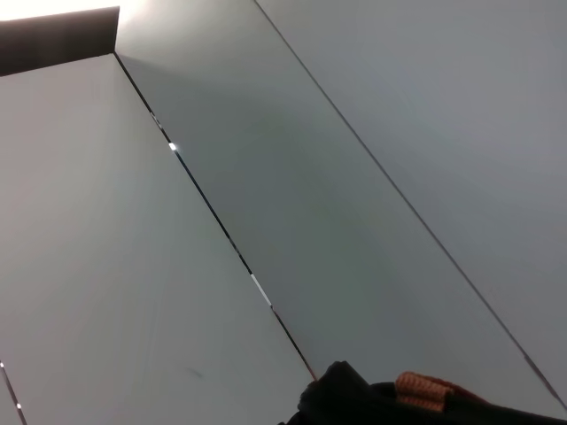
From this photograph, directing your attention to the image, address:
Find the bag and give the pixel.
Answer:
(345, 394)

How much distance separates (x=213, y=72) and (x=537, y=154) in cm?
51.4

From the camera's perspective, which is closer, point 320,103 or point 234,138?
point 320,103

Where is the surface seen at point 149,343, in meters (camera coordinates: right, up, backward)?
(-0.211, -0.196, -0.813)

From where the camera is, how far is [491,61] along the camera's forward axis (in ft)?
1.544

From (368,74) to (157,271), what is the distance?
483 mm

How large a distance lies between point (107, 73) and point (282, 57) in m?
0.505

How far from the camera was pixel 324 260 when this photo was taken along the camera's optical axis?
0.749 meters

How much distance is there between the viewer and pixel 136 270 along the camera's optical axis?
33.98 inches

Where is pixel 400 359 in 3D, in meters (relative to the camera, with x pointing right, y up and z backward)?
(0.142, -0.186, -0.687)

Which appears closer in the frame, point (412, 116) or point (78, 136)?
point (412, 116)

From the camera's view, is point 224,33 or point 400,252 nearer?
point 400,252

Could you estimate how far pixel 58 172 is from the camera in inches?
35.80

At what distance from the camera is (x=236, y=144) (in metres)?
0.832

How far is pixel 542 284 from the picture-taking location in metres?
0.499

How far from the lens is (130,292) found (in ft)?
2.765

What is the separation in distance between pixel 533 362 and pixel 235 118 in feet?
1.698

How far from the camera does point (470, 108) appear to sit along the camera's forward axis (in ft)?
1.639
